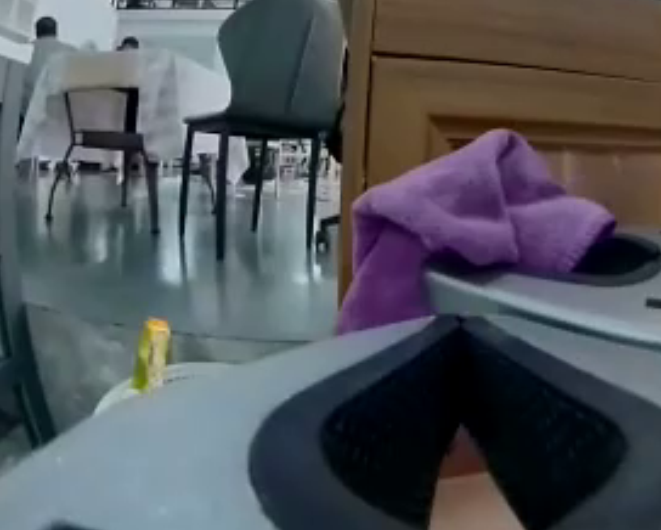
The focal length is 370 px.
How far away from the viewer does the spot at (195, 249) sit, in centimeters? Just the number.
126.4
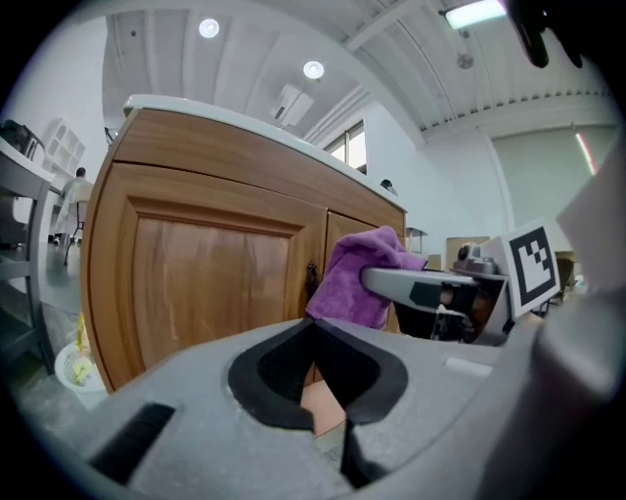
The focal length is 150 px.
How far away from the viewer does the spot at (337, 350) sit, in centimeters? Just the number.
7.7
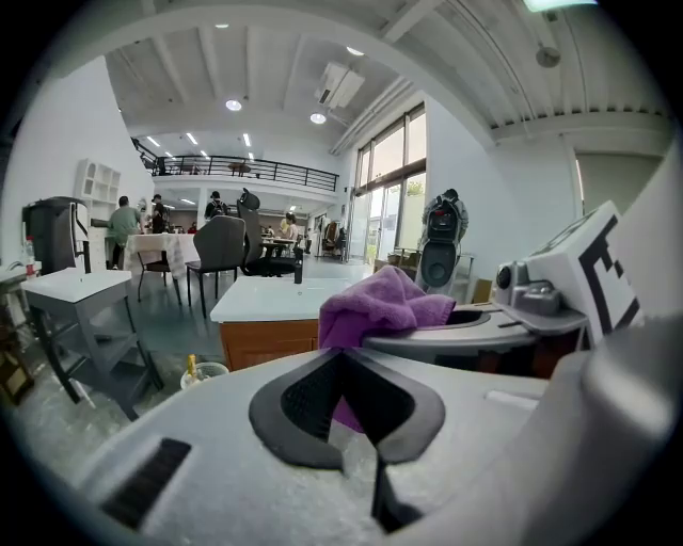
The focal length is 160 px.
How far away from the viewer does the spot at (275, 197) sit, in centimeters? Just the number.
545.1
